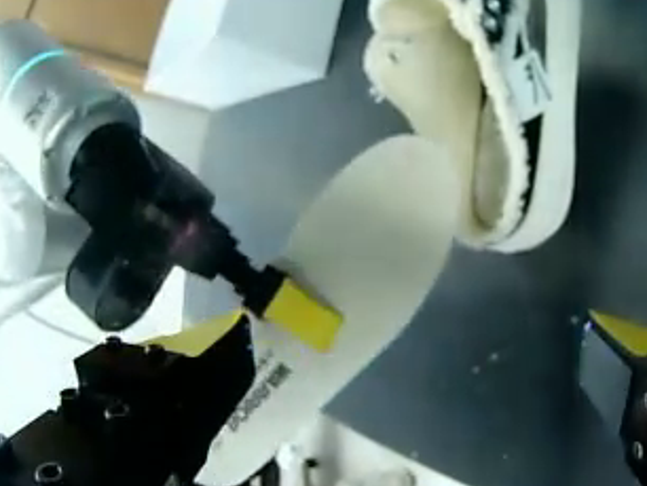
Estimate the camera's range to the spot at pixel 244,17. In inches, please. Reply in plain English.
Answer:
The depth is 16.6 in.
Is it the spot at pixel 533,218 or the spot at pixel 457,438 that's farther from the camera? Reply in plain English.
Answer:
The spot at pixel 457,438, I'd say.
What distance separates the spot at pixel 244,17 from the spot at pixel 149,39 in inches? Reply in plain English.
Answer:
44.5 in
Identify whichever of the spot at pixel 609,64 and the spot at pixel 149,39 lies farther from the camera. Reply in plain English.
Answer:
the spot at pixel 149,39
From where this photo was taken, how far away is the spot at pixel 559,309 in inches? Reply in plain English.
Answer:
Maybe 9.7 in.
